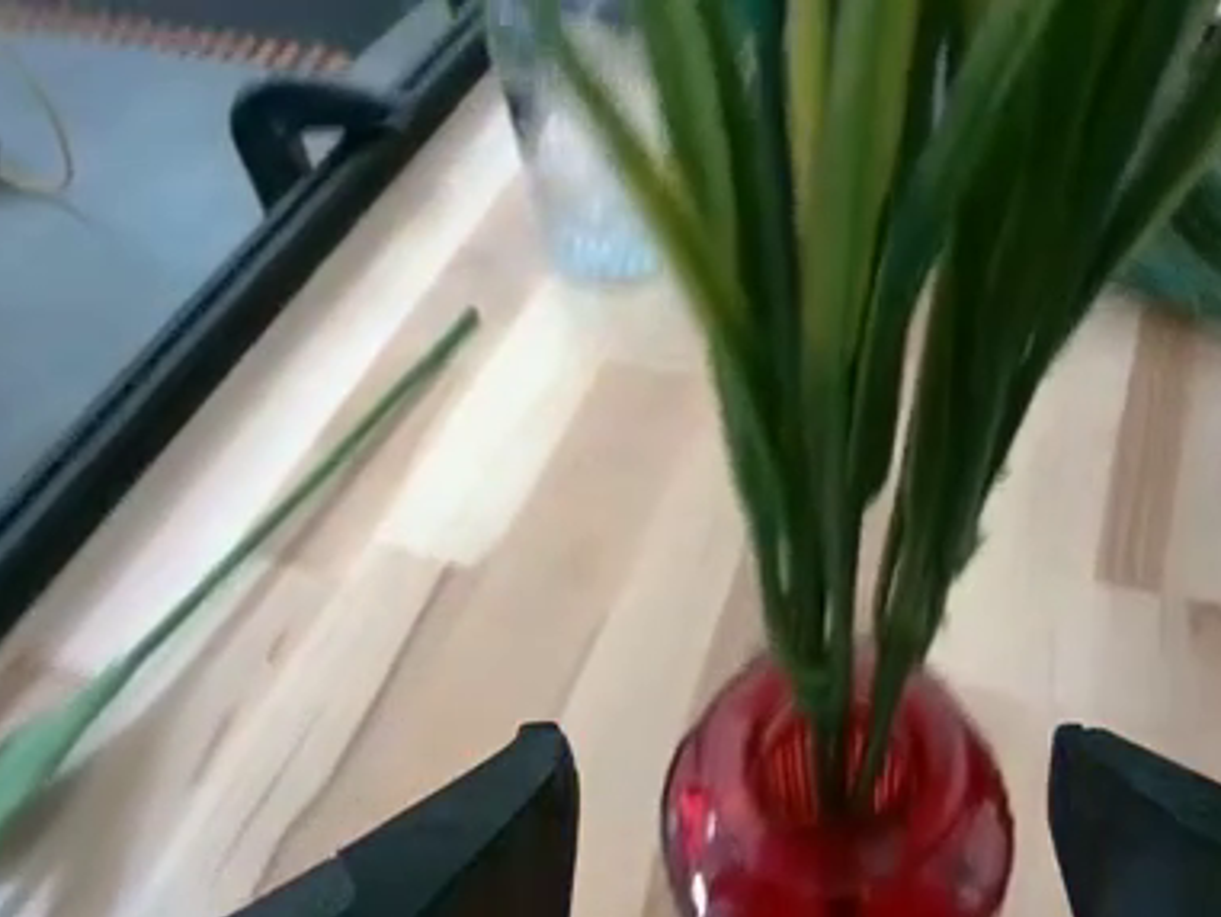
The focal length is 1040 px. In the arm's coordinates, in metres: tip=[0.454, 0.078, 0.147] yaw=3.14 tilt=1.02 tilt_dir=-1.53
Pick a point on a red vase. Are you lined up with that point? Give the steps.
Red vase: pixel (838, 902)
Going straight down, the gripper lands at: (823, 860)
Error right in the image ≈ 0.002 m
Error up in the image ≈ -0.003 m
Image right, in the arm's axes = (cos(yaw), sin(yaw)) = (cos(3.14), sin(3.14)) = (-1.000, 0.002)
Image up, in the arm's axes = (-sin(yaw), cos(yaw)) = (-0.002, -1.000)
Move = error right * image right + error up * image up = 0.002 * (-1.000, 0.002) + (-0.003) * (-0.002, -1.000) = (-0.002, 0.003) m
Goal = tip + move = (0.454, 0.078) + (-0.002, 0.003) = (0.452, 0.081) m
Length of the move = sqrt((-0.002)^2 + 0.003^2) = 0.004 m
Lined up (within 0.02 m)? 0.004 < 0.02, so yes
